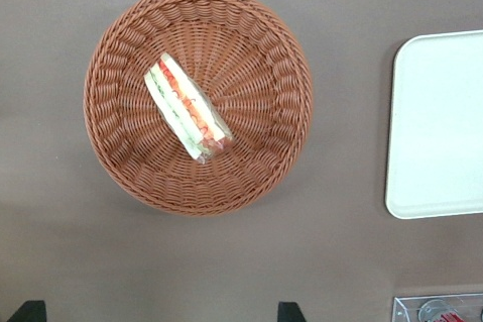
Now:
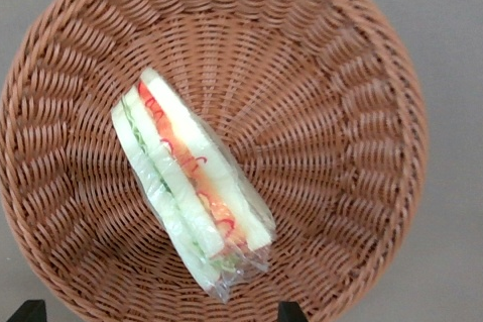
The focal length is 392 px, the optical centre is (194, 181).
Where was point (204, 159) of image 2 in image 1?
[194, 100]
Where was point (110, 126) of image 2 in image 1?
[143, 85]
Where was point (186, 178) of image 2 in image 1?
[185, 109]
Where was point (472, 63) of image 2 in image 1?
[348, 48]
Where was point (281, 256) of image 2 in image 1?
[240, 161]
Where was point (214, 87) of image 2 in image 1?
[200, 63]
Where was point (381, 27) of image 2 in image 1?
[285, 32]
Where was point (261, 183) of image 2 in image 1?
[227, 117]
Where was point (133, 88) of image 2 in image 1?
[156, 63]
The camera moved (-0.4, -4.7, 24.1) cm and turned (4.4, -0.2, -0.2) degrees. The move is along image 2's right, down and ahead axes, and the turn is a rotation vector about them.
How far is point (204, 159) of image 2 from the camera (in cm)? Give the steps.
Same point in image 1: (194, 100)
Lens distortion: small
With the camera's turn undone = (194, 100) rotated by (-4.4, 0.2, 0.2) degrees = (196, 131)
Parallax in y = 131 - 159 = -28 px
Pixels from centre = 131 - 181 = -50 px
Depth = (focal length · move down - pixels from centre · move ahead) / parallax = (392 · (-4.7) - (-50) · 24.1) / (-28) = (-1842.4 - (-1205)) / (-28) = -637.4 / (-28) = 22.8 cm
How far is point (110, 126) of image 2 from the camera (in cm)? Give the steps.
Same point in image 1: (143, 85)
Lens distortion: small
With the camera's turn undone = (143, 85) rotated by (-4.4, 0.2, 0.2) degrees = (145, 116)
Parallax in x = 145 - 110 = 35 px
Pixels from centre = 145 - 194 = -49 px
Depth = (focal length · move right - pixels from centre · move ahead) / parallax = (392 · (-0.4) - (-49) · 24.1) / 35 = (-156.8 - (-1180.9)) / 35 = 1024.1 / 35 = 29.3 cm
